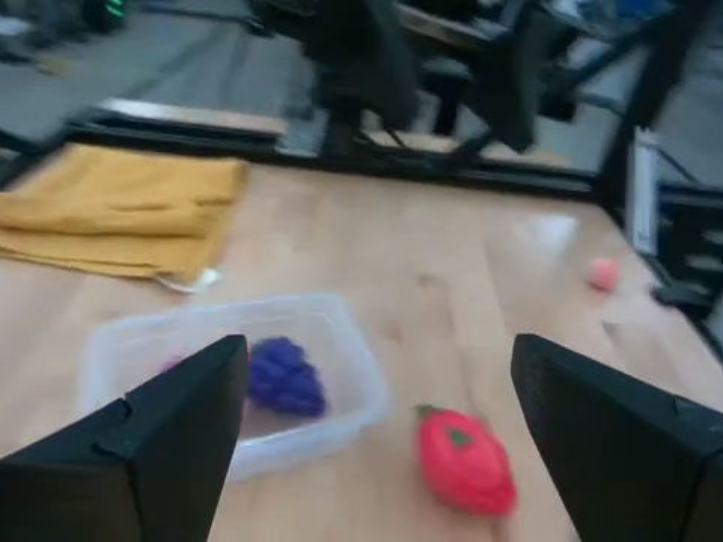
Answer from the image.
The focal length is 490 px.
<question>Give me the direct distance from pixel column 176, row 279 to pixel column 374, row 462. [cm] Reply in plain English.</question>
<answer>Pixel column 374, row 462 lies at a distance from pixel column 176, row 279 of about 24.5 cm.</answer>
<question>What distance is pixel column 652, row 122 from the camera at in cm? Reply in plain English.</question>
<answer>From the look of it, pixel column 652, row 122 is 61.1 cm from the camera.</answer>
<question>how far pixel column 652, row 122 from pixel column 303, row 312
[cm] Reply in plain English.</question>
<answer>Pixel column 652, row 122 and pixel column 303, row 312 sit about 51.4 cm from each other.</answer>
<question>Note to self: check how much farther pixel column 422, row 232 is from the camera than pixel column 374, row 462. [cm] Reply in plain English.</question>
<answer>Along the optical axis, pixel column 422, row 232 is offset behind pixel column 374, row 462 by 24.5 cm.</answer>
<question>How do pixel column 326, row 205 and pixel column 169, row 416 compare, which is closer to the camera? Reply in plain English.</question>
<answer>In the depth comparison of pixel column 326, row 205 and pixel column 169, row 416, the closer one is pixel column 169, row 416.</answer>
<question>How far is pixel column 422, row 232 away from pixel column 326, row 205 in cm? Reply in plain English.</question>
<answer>The direct distance between pixel column 422, row 232 and pixel column 326, row 205 works out to 12.0 cm.</answer>
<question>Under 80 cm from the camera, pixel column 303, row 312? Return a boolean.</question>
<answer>true</answer>
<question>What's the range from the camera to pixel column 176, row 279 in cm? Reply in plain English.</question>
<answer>From the viewpoint of this photo, pixel column 176, row 279 is 43.8 cm away.</answer>
